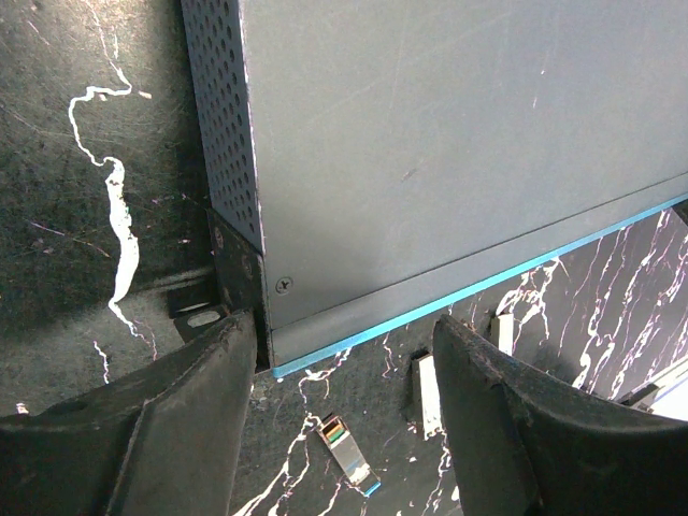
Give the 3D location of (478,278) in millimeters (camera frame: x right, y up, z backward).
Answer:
(56, -9, -192)

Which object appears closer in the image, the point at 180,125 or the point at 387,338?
the point at 180,125

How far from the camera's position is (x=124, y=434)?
0.202 ft

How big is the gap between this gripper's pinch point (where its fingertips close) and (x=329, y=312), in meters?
0.005

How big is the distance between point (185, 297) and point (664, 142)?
0.813 ft

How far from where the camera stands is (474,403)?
0.319 feet

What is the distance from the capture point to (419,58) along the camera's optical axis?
131 millimetres

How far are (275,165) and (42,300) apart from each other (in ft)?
0.285

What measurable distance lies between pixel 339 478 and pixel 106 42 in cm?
25.1

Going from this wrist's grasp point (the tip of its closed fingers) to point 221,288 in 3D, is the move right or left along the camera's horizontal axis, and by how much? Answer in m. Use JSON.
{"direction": "left", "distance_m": 0.044}

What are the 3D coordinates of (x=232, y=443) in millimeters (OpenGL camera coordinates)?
(-28, -47, -118)

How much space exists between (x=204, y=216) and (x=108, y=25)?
0.062 m

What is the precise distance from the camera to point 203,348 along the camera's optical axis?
4.15 inches

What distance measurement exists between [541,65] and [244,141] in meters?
0.109

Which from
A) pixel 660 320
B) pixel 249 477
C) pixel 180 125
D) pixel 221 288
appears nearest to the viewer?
pixel 180 125

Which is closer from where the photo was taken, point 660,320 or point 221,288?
point 221,288

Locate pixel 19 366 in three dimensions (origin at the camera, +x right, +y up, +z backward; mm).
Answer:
(-103, -34, -147)

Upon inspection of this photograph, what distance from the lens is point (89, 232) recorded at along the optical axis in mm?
143

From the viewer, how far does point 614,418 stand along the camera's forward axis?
0.062 meters

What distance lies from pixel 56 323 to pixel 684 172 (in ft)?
1.073

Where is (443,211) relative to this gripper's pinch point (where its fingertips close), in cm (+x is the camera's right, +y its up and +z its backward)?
(3.5, 3.5, -1.3)

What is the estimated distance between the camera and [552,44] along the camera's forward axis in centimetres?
15.9

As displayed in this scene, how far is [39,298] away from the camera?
0.467 feet

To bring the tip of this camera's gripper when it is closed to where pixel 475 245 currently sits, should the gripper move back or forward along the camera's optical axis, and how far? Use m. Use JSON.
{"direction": "forward", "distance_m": 0.032}

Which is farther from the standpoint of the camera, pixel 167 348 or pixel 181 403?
pixel 167 348

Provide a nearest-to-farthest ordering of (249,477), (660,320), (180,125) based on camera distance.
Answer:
(180,125) → (249,477) → (660,320)

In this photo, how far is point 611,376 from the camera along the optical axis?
48.9 cm
